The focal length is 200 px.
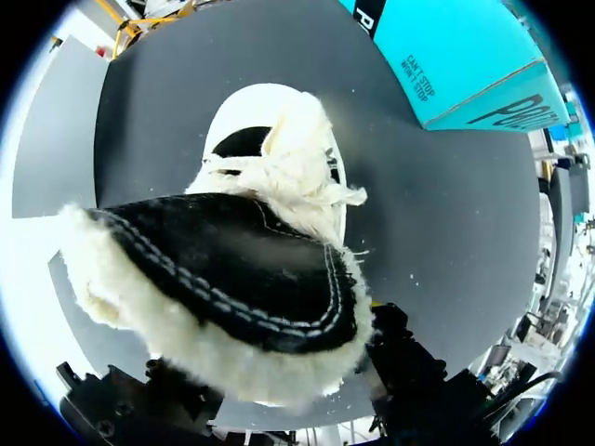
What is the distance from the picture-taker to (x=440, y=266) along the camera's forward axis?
16.2 centimetres

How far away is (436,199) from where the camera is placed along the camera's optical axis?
6.21 inches

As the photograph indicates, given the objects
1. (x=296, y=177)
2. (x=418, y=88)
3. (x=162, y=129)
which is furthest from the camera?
(x=162, y=129)

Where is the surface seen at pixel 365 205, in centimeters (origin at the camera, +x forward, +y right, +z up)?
(15.6, 5.6, 1.3)

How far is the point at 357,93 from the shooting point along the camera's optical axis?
5.88 inches

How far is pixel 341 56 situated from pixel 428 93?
95 millimetres

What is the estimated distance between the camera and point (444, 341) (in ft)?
0.56

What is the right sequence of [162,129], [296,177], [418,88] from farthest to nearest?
[162,129]
[418,88]
[296,177]

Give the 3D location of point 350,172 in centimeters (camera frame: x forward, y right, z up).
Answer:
(15.4, 4.2, 4.0)

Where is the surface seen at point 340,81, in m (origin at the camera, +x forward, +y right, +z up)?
(0.148, 0.040, 0.132)

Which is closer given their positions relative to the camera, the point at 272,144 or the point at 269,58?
the point at 272,144

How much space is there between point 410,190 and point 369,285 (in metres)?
0.09

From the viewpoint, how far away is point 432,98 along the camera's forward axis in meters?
0.12

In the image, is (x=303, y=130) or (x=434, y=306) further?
(x=434, y=306)

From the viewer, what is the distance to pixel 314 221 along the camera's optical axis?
0.246 feet

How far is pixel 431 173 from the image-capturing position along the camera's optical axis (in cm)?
15.6

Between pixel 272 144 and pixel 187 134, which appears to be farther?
pixel 187 134

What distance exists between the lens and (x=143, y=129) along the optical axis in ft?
0.48

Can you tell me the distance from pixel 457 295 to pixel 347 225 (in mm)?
175

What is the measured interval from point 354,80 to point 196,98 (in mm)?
155

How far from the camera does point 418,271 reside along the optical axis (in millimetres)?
162

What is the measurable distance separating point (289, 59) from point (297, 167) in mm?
160

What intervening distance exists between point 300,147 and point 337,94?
11.7 cm
